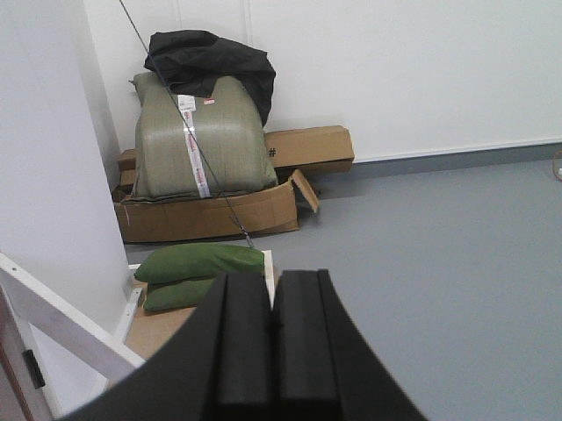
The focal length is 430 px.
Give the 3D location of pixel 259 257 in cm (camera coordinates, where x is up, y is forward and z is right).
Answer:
(-24.7, 159.6, -4.4)

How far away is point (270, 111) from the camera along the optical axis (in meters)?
2.411

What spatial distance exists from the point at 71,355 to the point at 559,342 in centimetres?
138.4

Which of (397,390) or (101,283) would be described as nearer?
(397,390)

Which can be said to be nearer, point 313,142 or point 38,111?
point 38,111

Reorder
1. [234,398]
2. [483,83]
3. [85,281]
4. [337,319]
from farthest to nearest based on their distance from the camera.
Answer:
[483,83], [85,281], [337,319], [234,398]

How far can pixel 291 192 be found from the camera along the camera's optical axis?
1989 mm

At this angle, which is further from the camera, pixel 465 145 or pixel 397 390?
pixel 465 145

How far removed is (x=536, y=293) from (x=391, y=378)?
1.715 m

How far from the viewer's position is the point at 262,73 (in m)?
2.051

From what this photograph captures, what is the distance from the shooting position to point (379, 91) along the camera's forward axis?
2.383 m

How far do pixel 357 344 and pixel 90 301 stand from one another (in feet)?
4.476

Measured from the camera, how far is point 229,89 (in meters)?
2.007

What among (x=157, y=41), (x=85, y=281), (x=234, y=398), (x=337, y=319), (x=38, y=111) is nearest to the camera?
(x=234, y=398)

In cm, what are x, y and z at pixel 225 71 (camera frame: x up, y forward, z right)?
(55.2, 201.1, -21.4)

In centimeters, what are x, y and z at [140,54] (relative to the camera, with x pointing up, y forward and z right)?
(68.9, 221.2, -66.1)

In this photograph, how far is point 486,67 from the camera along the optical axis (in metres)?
2.349

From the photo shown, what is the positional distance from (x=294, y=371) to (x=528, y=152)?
114.31 inches

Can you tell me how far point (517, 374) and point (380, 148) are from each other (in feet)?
5.022

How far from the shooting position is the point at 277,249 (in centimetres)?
194.1

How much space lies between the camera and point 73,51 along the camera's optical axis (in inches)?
52.89

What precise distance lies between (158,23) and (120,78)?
343 millimetres

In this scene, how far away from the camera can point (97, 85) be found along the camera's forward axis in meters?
2.171
